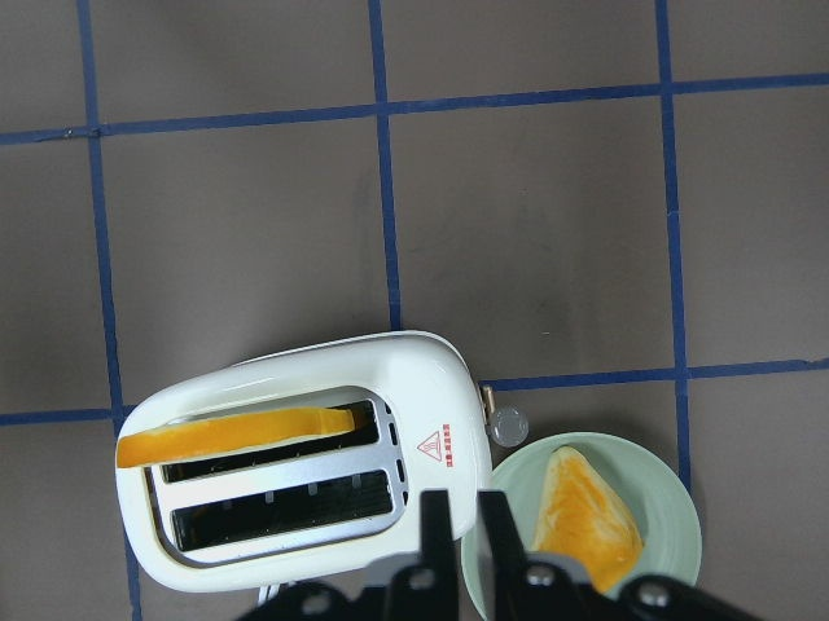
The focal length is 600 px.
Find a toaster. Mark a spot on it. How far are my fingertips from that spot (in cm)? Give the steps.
Where the fingertips would meet: pixel (462, 531), depth ≈ 16.0 cm
Toaster: pixel (261, 516), depth ≈ 38.4 cm
Forward = object depth − fingertip depth = 38.4 − 16.0 = 22.4 cm
Right of the fingertips ≈ -11.4 cm
Down from the fingertips ≈ 7.5 cm
Distance = √(forward² + right² + down²) = √(22.4² + (-11.4)² + 7.5²) = 26.2 cm
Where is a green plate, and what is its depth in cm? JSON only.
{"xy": [640, 478], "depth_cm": 50.8}
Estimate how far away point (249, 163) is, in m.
0.50
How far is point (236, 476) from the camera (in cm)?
35.7
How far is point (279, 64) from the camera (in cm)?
49.8
